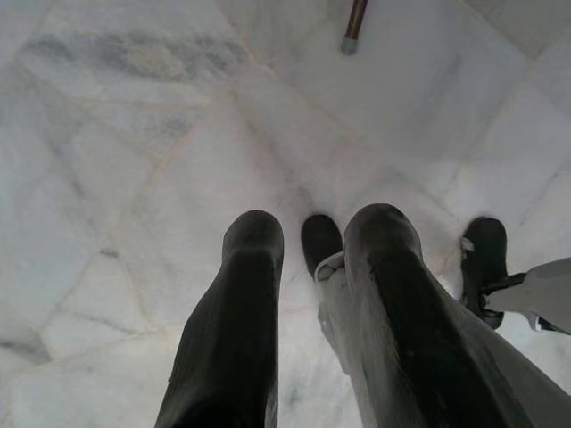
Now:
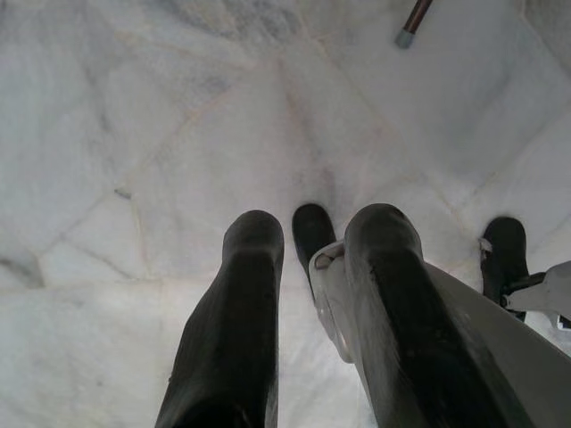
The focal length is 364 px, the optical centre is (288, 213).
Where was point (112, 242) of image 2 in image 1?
[109, 302]
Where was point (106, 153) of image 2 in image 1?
[85, 217]
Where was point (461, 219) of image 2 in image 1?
[444, 207]
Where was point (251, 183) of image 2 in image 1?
[231, 216]
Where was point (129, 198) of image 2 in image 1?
[116, 256]
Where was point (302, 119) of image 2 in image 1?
[267, 144]
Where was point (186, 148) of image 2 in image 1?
[161, 195]
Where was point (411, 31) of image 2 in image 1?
[353, 37]
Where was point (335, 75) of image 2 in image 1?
[289, 94]
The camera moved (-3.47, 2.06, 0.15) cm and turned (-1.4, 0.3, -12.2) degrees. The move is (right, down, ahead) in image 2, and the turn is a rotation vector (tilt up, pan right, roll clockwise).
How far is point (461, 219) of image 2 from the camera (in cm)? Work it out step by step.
In image 1: (444, 207)
Lens distortion: small
With the camera's turn undone = (444, 207) rotated by (1.4, -0.3, 12.2) degrees = (440, 231)
Shift in x = 440 - 461 = -21 px
Pixels from centre = 440 - 288 = 152 px
Depth = (focal length * move right - pixels from centre * move ahead) / shift = (364 * (-3.47) - 152 * 0.15) / (-21) = (-1263.08 - 22.8) / (-21) = -1285.88 / (-21) = 61.2 cm
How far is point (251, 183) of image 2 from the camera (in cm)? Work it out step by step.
In image 1: (231, 216)
Lens distortion: small
With the camera's turn undone = (231, 216) rotated by (1.4, -0.3, 12.2) degrees = (231, 195)
Shift in x = 231 - 251 = -20 px
Pixels from centre = 231 - 288 = -57 px
Depth = (focal length * move right - pixels from centre * move ahead) / shift = (364 * (-3.47) - (-57) * 0.15) / (-20) = (-1263.08 - (-8.55)) / (-20) = -1254.53 / (-20) = 62.7 cm
